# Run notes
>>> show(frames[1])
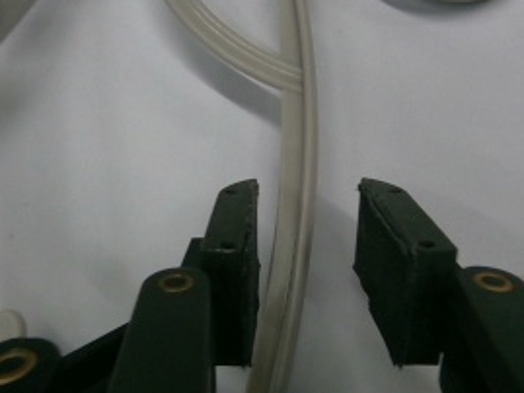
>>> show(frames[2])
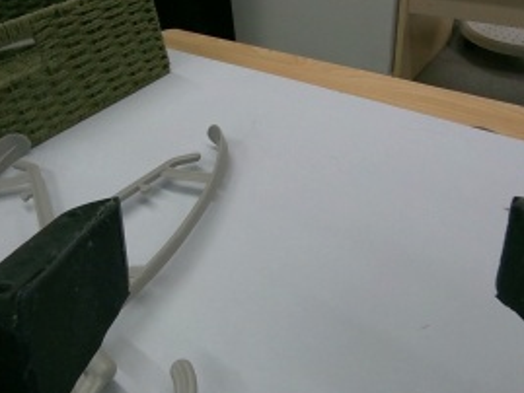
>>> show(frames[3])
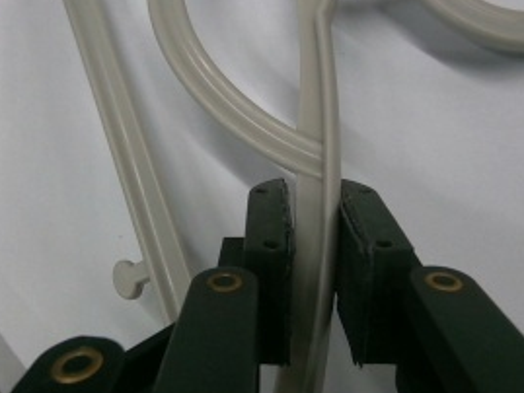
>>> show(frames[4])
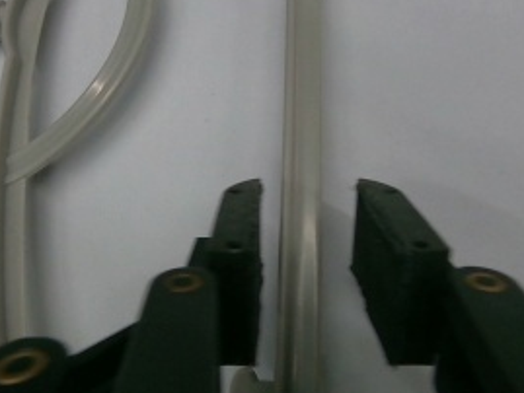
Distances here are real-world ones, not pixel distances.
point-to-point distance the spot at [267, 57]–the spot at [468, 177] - 7.1 centimetres
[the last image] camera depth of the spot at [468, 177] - 11.5 centimetres
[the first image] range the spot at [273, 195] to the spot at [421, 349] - 6.2 centimetres
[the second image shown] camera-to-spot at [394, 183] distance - 34.5 centimetres
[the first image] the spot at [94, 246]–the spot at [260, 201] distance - 4.9 centimetres
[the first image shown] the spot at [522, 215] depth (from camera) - 11.6 centimetres
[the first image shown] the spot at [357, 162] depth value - 12.5 centimetres
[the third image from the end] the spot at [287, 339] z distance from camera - 25.3 centimetres
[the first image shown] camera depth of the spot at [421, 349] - 7.3 centimetres
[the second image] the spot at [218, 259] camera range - 30.5 centimetres
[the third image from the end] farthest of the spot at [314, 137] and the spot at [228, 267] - the spot at [314, 137]
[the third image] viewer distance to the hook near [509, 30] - 9.0 centimetres
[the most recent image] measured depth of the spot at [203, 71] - 13.8 centimetres
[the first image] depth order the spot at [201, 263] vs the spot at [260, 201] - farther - the spot at [260, 201]
